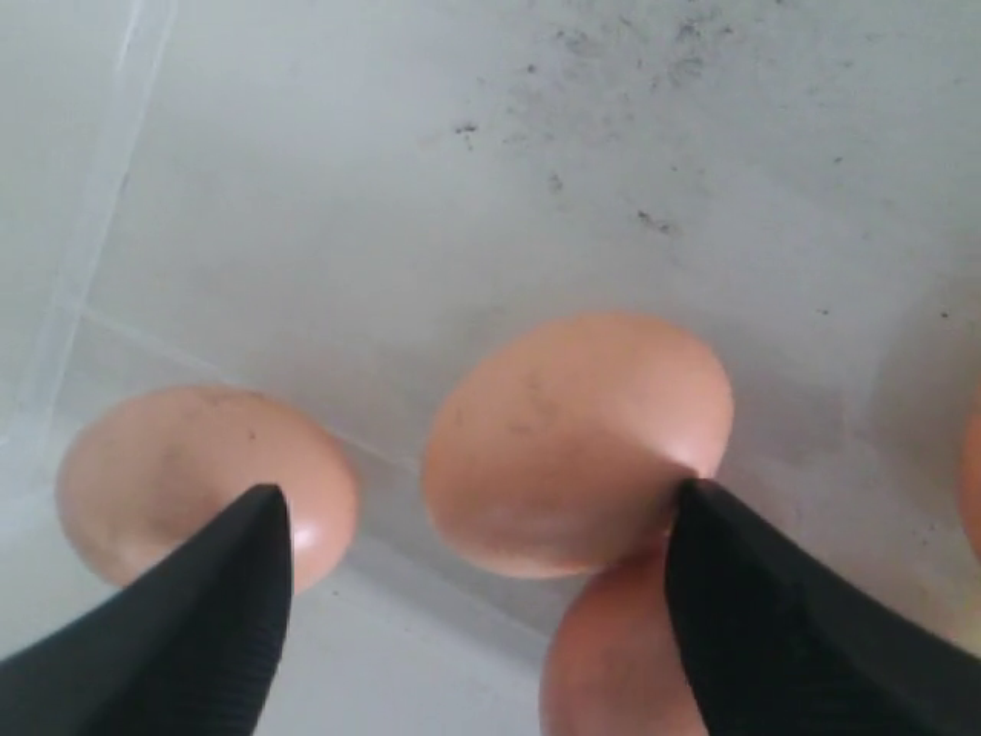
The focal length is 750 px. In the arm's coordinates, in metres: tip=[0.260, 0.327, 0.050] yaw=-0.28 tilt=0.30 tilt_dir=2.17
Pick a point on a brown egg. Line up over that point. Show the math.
Brown egg: at (147, 474)
Where the gripper would land: (489, 524)
Error right in the picture: about -0.061 m
Error up in the picture: about 0.003 m
Picture right, in the arm's axes = (cos(yaw), sin(yaw)) = (cos(-0.28), sin(-0.28)) = (0.961, -0.276)
Picture up, in the arm's axes = (-sin(yaw), cos(yaw)) = (0.276, 0.961)
Move = error right * picture right + error up * picture up = -0.061 * (0.961, -0.276) + 0.003 * (0.276, 0.961) = (-0.058, 0.020) m
Goal = tip + move = (0.260, 0.327) + (-0.058, 0.020) = (0.202, 0.347) m
Length of the move = sqrt((-0.058)^2 + 0.020^2) = 0.061 m
Lined up before moving (within 0.02 m)? 0.061 >= 0.02, so no
